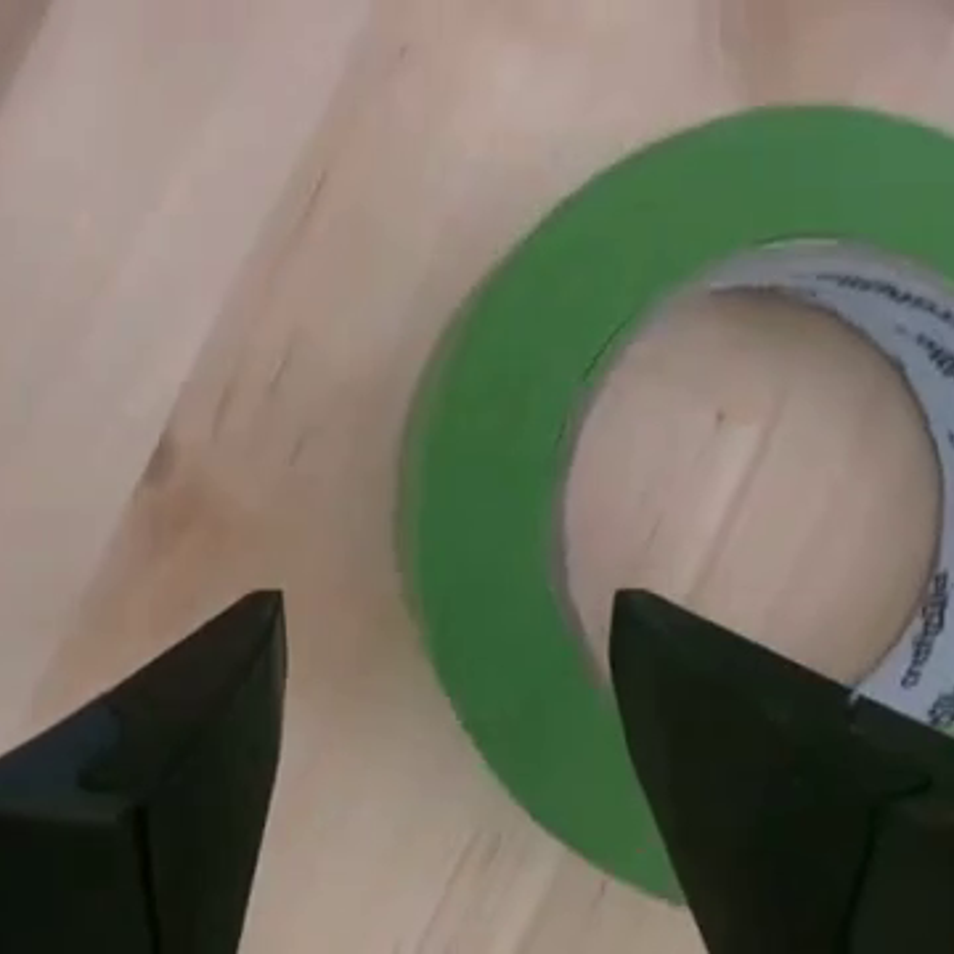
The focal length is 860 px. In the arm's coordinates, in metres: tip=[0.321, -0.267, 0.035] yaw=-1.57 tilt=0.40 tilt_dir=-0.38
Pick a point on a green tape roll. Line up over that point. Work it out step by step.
Green tape roll: at (828, 202)
Spot straight below the gripper: (421, 612)
Error right in the picture ≈ 0.065 m
Error up in the picture ≈ 0.064 m
Picture right, in the arm's axes = (cos(yaw), sin(yaw)) = (cos(-1.57), sin(-1.57)) = (0.001, -1.000)
Picture up, in the arm's axes = (-sin(yaw), cos(yaw)) = (1.000, 0.001)
Move = error right × picture right + error up × picture up = 0.065 × (0.001, -1.000) + 0.064 × (1.000, 0.001) = (0.064, -0.065) m
New position = tip + move = (0.321, -0.267) + (0.064, -0.065) = (0.385, -0.332) m
Length of the move = √(0.064² + (-0.065)²) = 0.091 m
Lined up already (within 0.02 m)? 0.091 ≥ 0.02, so no
